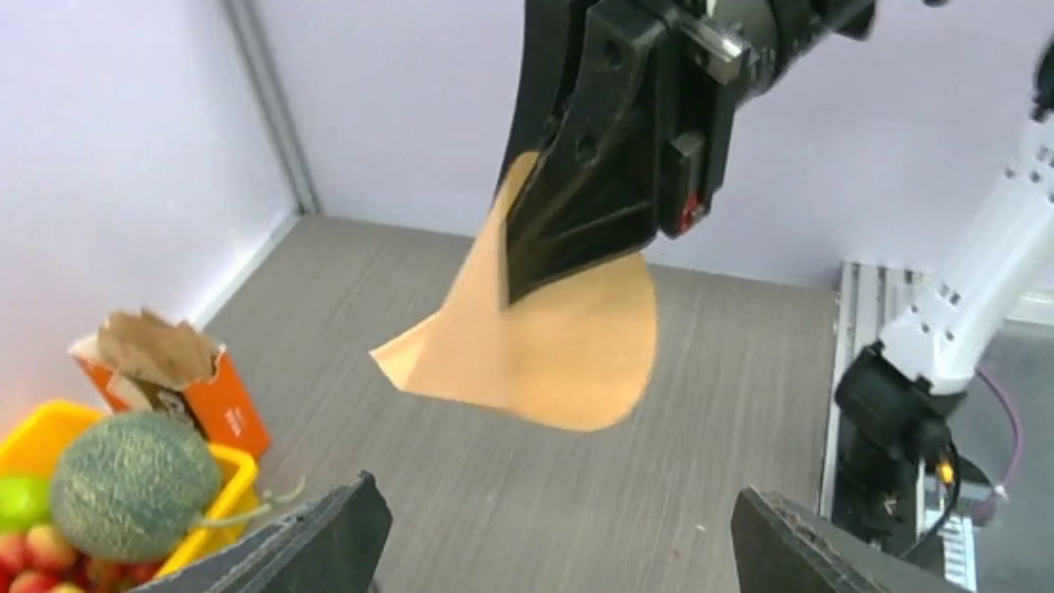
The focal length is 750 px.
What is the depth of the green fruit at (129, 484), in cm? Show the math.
Actual span ~ 10.6 cm
Edges: (81, 436), (183, 538)
Apparent span = sqrt((183 - 81)**2 + (538 - 436)**2) = 144 px
Distance from the camera = focal length * actual span / apparent span = 750 * 10.6 / 144 = 55.2 cm
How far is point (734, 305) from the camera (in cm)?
85.0
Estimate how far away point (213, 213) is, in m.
0.895
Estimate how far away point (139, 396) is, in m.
0.658
